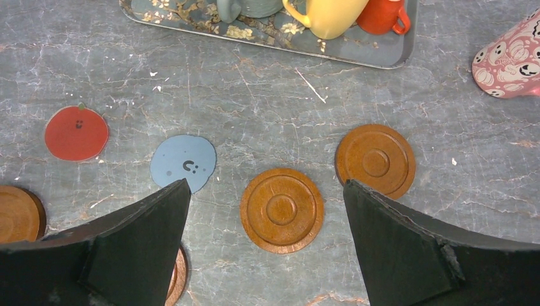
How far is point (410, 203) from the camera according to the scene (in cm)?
37.4

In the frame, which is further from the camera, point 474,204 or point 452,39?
point 452,39

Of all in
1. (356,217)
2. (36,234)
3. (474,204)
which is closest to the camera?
(356,217)

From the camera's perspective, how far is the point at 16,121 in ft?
1.25

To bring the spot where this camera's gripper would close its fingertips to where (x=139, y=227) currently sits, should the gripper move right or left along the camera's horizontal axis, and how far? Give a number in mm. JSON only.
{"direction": "left", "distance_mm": 42}

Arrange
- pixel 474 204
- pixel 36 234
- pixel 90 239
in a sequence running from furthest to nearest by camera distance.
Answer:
pixel 474 204 → pixel 36 234 → pixel 90 239

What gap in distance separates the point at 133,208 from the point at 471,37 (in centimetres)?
53.5

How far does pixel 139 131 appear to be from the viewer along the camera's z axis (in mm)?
383

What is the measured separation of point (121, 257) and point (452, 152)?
1.434ft

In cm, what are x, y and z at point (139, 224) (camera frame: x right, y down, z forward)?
(-4.4, 2.4, 9.3)

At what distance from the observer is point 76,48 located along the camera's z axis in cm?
40.7

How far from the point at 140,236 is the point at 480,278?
94mm

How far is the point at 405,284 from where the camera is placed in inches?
3.27

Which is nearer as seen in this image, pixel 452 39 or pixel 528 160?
pixel 528 160

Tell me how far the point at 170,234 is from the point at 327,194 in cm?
28.2

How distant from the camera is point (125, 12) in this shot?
41.9 cm

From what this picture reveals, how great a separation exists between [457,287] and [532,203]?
45.6cm

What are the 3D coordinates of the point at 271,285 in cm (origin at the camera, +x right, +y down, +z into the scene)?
(0.4, 16.6, 34.7)

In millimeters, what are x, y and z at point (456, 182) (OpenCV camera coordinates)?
(262, 39, 382)

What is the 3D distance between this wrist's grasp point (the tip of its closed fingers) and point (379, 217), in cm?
6.4

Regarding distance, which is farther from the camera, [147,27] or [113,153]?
[147,27]

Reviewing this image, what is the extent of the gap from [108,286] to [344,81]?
1.296 ft

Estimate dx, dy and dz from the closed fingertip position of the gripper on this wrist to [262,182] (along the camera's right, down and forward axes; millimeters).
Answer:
(-6, 20, 214)

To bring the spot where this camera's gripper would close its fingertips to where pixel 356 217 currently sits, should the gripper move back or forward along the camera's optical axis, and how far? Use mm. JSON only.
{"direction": "back", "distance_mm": 20}

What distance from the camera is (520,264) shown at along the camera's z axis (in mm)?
46

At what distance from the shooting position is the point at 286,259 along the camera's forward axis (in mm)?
354

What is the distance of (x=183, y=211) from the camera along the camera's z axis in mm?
139
